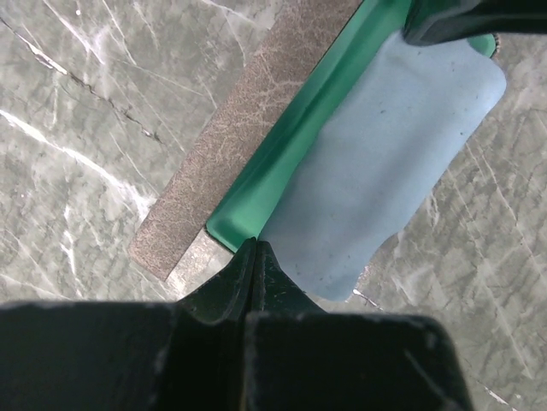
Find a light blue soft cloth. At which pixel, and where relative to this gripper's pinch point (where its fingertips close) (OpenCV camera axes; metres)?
[385,163], offset (0.059, -0.039, 0.008)

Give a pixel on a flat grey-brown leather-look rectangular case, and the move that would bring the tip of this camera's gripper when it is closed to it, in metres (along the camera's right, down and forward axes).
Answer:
(231, 145), offset (-0.007, -0.036, -0.048)

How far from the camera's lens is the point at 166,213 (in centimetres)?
10.6

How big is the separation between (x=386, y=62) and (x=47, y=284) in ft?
0.747

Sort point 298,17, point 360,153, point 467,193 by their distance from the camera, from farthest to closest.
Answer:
point 467,193 > point 360,153 > point 298,17

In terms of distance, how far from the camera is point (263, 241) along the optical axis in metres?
0.139

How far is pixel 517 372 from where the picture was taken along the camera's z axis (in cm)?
19.4

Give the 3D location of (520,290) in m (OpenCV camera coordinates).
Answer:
(0.139, 0.047, 0.186)

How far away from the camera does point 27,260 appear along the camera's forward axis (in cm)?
20.3

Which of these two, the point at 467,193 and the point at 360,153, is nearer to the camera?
the point at 360,153

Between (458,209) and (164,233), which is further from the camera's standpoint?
(458,209)

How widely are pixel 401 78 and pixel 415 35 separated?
0.094 feet

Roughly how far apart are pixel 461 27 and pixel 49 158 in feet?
0.692

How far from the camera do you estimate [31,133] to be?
0.191 metres

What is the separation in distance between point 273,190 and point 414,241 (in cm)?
8.3

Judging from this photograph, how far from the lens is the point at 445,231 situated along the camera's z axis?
7.23 inches

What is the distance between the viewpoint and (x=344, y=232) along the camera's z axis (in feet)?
0.542

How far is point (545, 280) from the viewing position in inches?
7.25

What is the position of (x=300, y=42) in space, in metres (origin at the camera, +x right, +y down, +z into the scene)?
(0.008, -0.047, 0.095)
